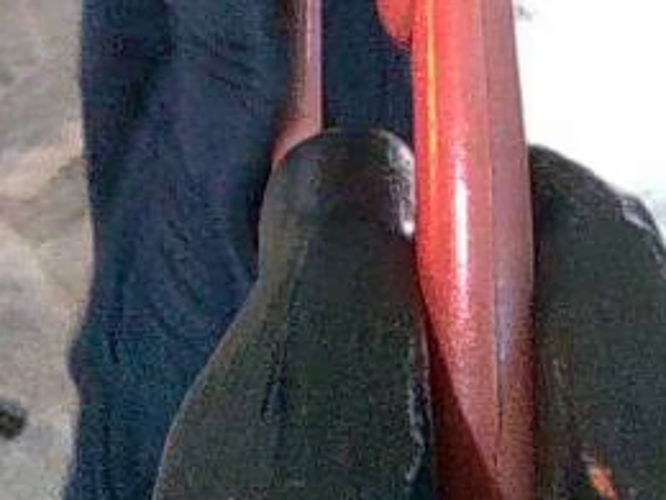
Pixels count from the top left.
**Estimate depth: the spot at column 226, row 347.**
Estimated at 67 millimetres.

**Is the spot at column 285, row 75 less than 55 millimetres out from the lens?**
Nope

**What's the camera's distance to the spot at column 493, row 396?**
The camera is 68 millimetres from the spot at column 493, row 396.

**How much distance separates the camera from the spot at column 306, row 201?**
Depth: 77 millimetres.

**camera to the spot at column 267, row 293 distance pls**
Roughly 69 millimetres from the viewpoint.

